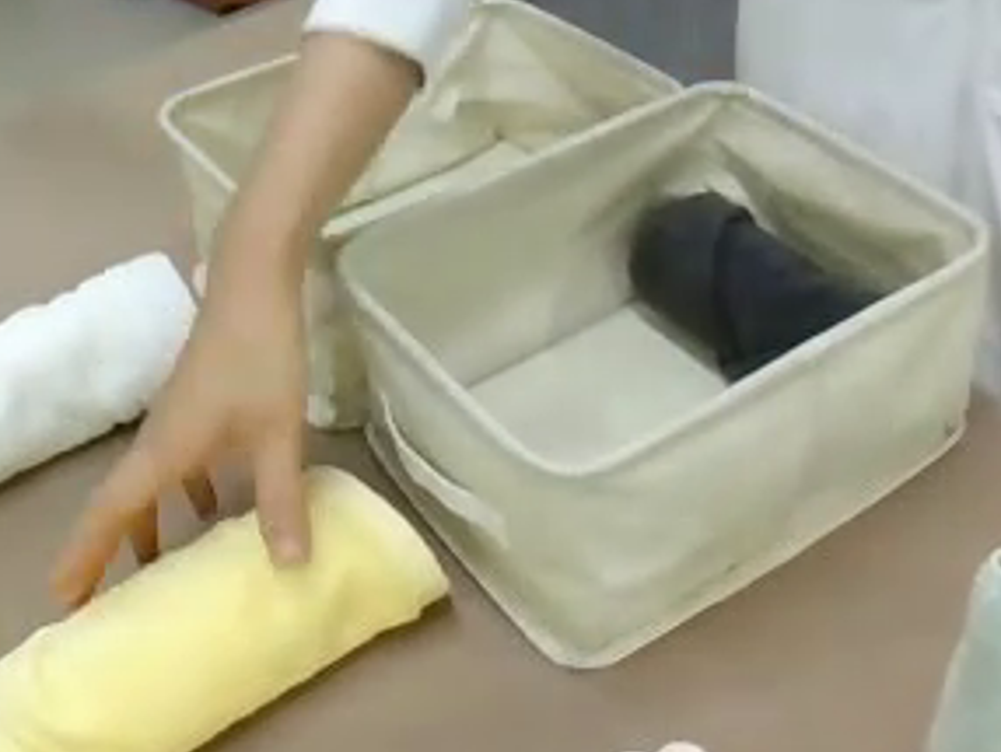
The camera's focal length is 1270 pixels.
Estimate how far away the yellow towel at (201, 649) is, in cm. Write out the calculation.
Actual size ~ 8.2 cm
Opposite edges: (153, 567), (243, 718)
Size in pixels = sqrt((243 - 153)**2 + (718 - 567)**2) = 176 px
Depth = focal length * actual size / size in pixels = 1270 * 8.2 / 176 = 59.2 cm
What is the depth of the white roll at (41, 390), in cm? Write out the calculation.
Actual size ~ 8.4 cm
Opposite edges: (8, 322), (69, 448)
Size in pixels = sqrt((69 - 8)**2 + (448 - 322)**2) = 140 px
Depth = focal length * actual size / size in pixels = 1270 * 8.4 / 140 = 76.2 cm
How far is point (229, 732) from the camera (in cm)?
61.5
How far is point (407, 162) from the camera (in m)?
0.90
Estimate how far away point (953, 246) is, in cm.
58.9
